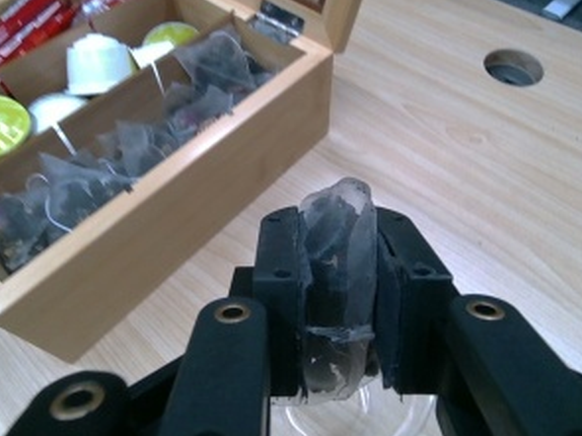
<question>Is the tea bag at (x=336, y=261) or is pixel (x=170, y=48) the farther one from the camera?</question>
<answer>pixel (x=170, y=48)</answer>
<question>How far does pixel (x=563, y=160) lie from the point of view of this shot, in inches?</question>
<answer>about 12.2 in</answer>
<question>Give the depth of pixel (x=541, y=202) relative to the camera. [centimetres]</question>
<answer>about 29.1 cm</answer>
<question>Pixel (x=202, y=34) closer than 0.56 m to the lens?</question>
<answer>yep</answer>
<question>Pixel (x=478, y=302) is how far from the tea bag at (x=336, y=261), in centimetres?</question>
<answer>about 2.8 cm</answer>
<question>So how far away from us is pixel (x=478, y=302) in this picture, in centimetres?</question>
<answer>about 7.1 cm</answer>
